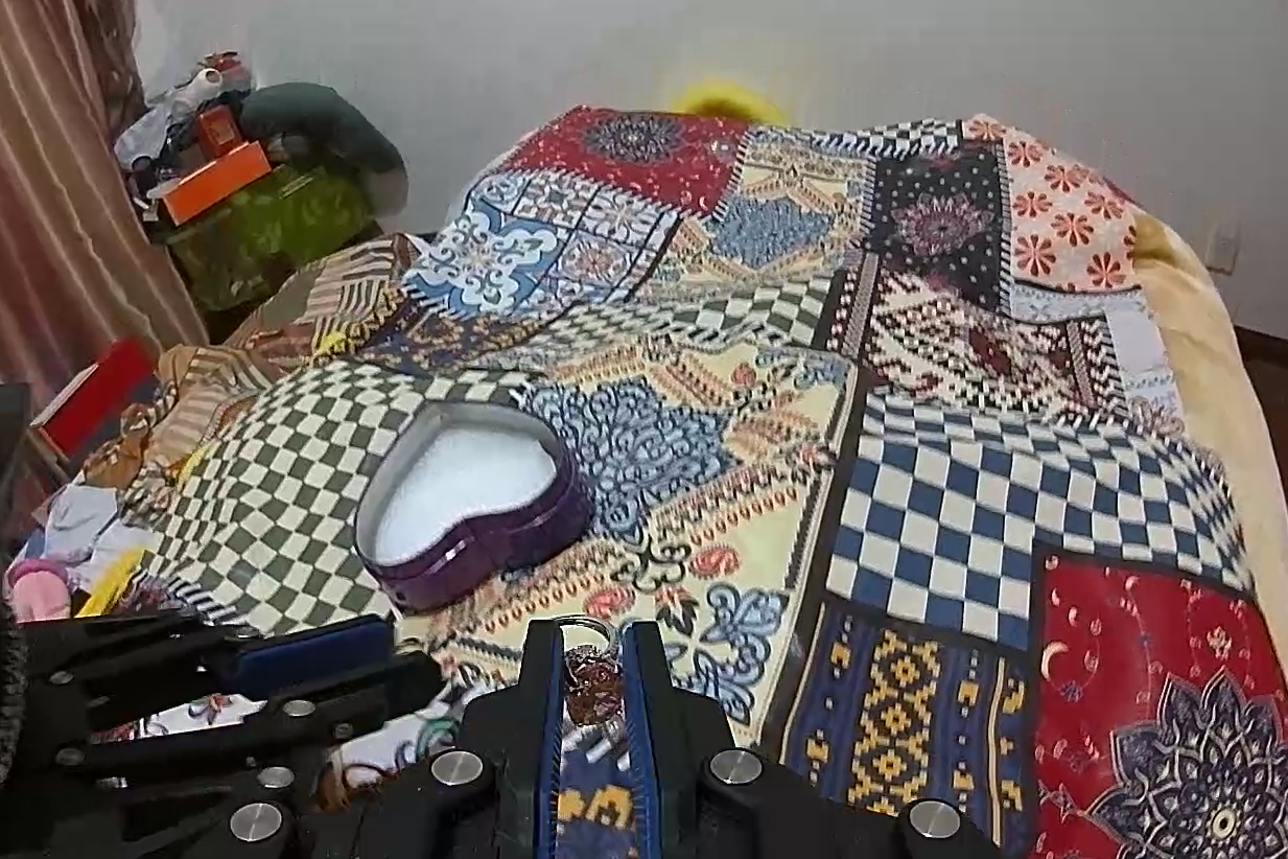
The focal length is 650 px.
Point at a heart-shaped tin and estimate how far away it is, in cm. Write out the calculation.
Pixel: (488, 547)
Endpoints: (355, 545), (566, 445)
Size in the image = sqrt((566 - 355)**2 + (545 - 445)**2) = 233 px
Actual size ~ 10.1 cm
Depth = focal length * actual size / size in the image = 650 * 10.1 / 233 = 28.2 cm
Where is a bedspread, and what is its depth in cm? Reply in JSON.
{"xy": [968, 463], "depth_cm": 23.0}
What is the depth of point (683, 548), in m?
0.226
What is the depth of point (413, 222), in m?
1.744
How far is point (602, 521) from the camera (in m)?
0.275
